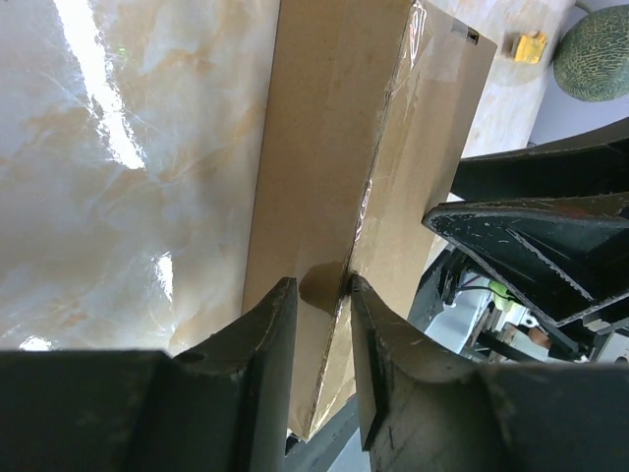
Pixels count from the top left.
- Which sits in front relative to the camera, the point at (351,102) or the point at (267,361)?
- The point at (267,361).
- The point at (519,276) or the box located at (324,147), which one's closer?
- The box located at (324,147).
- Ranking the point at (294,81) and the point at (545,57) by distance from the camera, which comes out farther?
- The point at (545,57).
